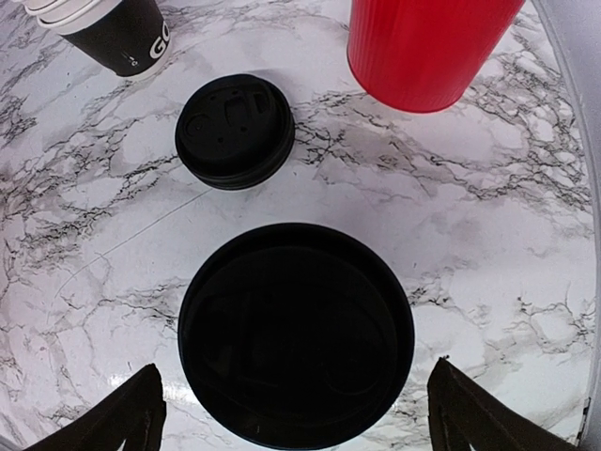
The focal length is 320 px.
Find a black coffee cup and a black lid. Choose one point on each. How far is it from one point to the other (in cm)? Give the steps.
Black coffee cup: pixel (124, 33), depth ≈ 19.2 cm
Black lid: pixel (235, 131), depth ≈ 20.9 cm
Gap across the image ≈ 11.9 cm
Depth gap = 20.9 - 19.2 = 1.7 cm
Distance = √(gap across the image² + depth gap²) = √(11.9² + 1.7²) = 12.0 cm
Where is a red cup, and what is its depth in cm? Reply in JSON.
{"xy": [418, 52], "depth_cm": 15.9}
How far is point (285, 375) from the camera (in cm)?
10.8
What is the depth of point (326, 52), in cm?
24.3
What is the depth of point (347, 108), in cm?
23.4
